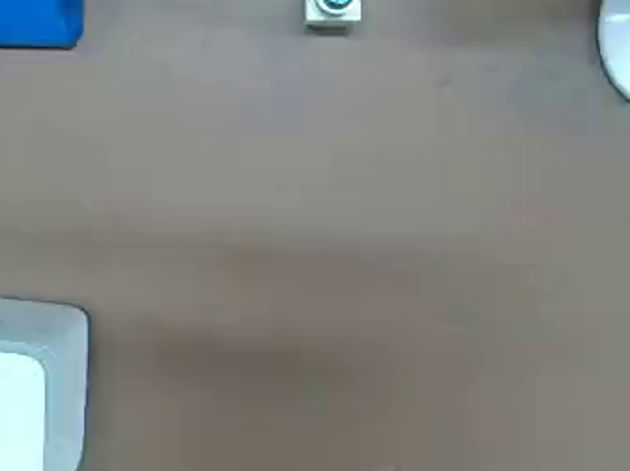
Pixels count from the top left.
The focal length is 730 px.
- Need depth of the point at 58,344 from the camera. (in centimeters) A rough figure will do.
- 48 centimeters
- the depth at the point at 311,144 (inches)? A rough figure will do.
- 22 inches
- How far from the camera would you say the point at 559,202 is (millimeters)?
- 586 millimeters
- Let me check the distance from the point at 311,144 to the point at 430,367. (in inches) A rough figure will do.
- 8 inches
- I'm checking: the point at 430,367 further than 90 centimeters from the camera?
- no
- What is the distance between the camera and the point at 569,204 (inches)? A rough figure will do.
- 23 inches
